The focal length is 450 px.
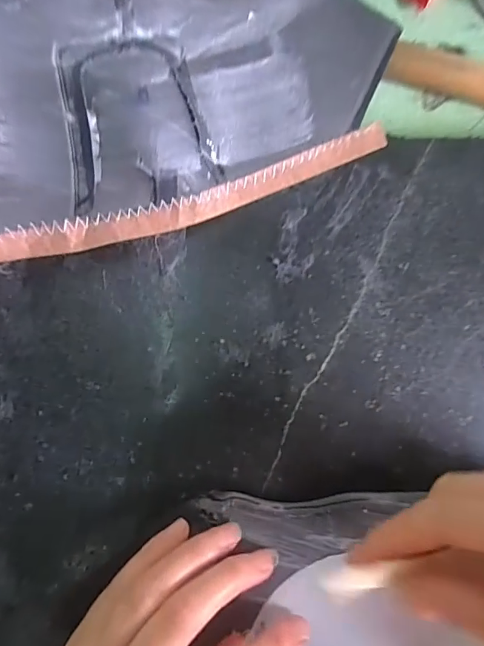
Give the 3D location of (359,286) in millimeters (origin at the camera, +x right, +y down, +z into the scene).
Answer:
(71, -22, 268)

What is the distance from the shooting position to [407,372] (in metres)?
0.265

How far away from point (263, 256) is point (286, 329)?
0.151 ft

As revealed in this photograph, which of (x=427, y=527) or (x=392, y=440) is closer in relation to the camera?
(x=427, y=527)

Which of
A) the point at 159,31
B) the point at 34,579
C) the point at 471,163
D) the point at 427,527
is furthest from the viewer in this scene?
the point at 471,163

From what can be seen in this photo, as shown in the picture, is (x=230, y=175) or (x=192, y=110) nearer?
(x=192, y=110)

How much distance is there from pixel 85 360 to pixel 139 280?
0.053 metres

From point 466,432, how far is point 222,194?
202 millimetres

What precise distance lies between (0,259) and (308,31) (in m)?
0.204

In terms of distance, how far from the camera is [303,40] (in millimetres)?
241

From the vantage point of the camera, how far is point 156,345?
0.834 ft

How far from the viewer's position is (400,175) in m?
0.275

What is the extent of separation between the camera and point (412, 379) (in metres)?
0.266

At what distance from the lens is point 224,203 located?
10.13 inches

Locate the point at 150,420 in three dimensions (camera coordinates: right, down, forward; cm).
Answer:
(-5.1, 5.4, 25.2)

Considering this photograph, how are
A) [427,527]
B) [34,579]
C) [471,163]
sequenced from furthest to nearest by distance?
[471,163]
[34,579]
[427,527]

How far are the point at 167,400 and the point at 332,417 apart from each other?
0.095m

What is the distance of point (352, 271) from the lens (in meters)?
0.268

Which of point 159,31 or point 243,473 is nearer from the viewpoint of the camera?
point 159,31

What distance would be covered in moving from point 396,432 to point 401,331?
0.059m

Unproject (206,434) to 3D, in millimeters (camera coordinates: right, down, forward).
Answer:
(-20, 63, 254)

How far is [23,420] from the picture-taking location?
9.66 inches

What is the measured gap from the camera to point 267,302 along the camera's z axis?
0.262 metres
